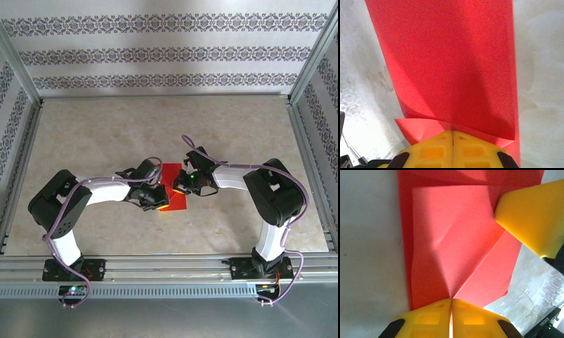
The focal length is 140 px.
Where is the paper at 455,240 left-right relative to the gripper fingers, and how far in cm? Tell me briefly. About 0.2 centimeters right.
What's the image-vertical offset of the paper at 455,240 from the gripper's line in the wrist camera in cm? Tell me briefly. 4.7 centimeters up in the tool frame.
